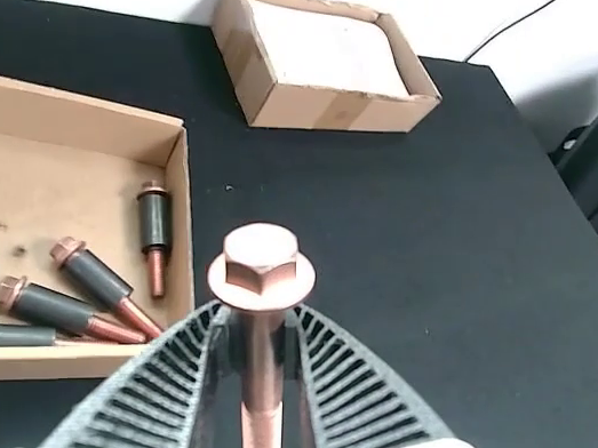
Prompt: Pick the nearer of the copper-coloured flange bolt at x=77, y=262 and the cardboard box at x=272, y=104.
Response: The copper-coloured flange bolt

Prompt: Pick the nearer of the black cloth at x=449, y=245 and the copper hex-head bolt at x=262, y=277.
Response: The copper hex-head bolt

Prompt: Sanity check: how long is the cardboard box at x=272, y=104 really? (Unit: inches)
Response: 8.1in

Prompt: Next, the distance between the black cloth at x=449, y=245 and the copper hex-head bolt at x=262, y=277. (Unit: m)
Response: 0.395m

